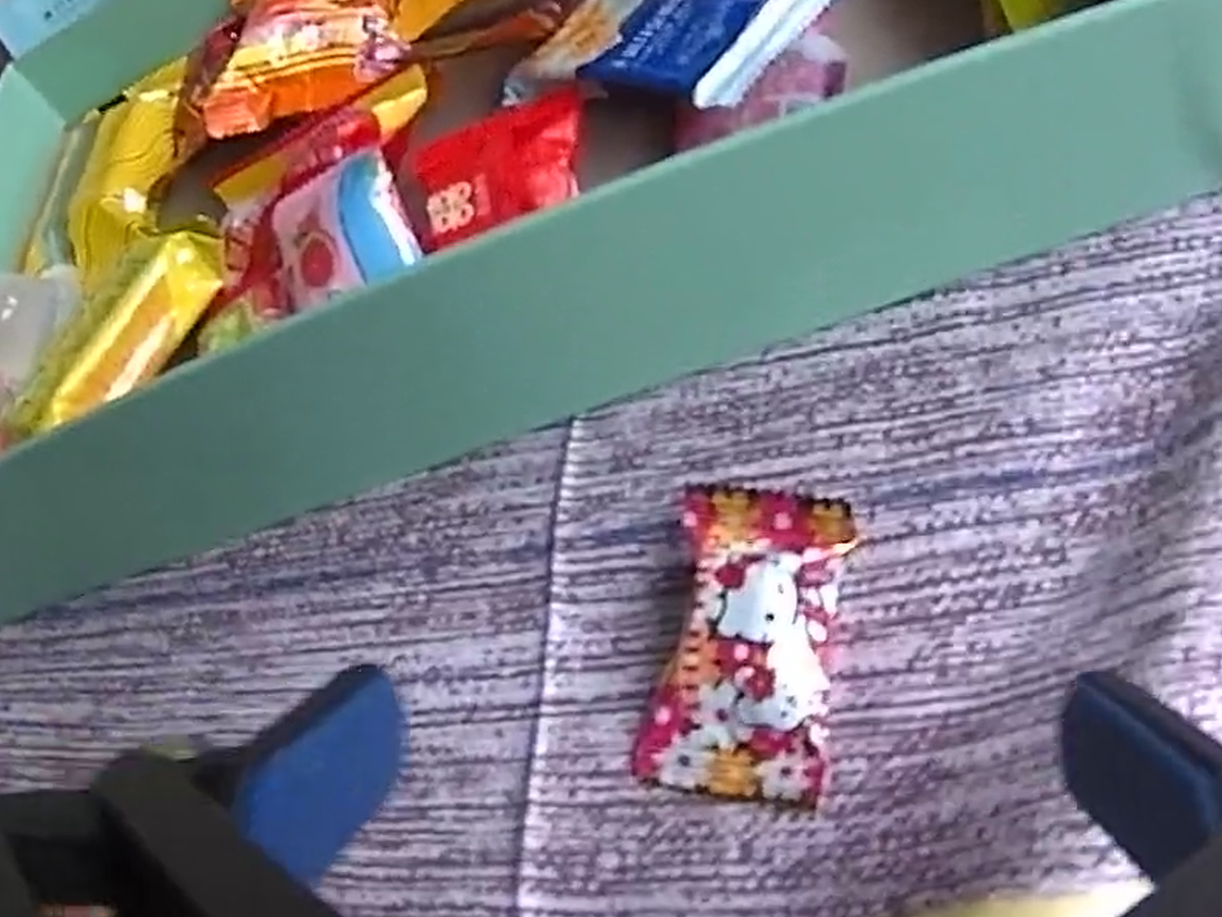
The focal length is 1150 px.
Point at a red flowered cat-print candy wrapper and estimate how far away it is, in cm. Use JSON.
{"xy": [753, 647], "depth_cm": 20.0}
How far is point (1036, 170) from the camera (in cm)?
22.0
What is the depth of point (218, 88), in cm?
30.7
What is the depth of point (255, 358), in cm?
22.3
